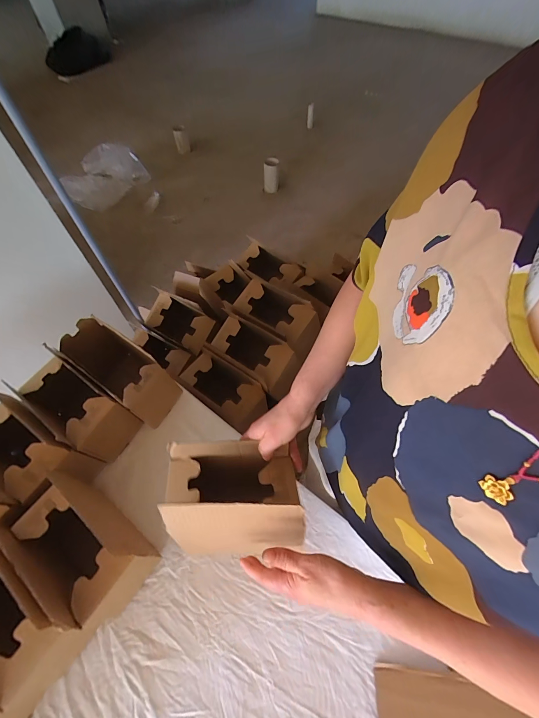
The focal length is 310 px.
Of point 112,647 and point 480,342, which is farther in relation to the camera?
point 112,647

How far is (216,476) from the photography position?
1.837 ft

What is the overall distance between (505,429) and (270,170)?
225.1cm

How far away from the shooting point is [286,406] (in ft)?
1.41

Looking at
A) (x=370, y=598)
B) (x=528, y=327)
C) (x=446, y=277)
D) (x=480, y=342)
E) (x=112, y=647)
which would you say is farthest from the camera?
(x=112, y=647)

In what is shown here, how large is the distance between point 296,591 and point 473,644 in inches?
6.83

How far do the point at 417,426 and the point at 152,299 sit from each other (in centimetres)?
177.5

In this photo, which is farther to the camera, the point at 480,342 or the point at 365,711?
the point at 365,711

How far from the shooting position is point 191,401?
28.87 inches

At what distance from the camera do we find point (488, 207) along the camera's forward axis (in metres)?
0.18

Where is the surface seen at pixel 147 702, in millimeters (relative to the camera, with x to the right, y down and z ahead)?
(-188, 532, 476)

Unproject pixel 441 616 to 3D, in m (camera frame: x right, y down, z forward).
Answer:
(0.169, 0.253, 0.302)

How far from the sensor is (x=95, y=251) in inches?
32.99

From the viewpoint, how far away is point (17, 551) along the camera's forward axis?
446mm

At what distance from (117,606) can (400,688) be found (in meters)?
0.46

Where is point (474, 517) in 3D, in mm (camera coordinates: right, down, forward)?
(143, 111, 215)

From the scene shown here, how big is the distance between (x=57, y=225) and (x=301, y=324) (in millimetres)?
654

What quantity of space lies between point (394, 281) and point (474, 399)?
13.8cm

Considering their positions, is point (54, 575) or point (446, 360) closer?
point (446, 360)

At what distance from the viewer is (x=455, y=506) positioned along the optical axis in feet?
0.75

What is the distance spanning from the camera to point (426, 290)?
0.23 m

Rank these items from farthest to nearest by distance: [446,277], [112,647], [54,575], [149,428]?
[149,428]
[112,647]
[54,575]
[446,277]

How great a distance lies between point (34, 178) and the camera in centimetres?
64.9
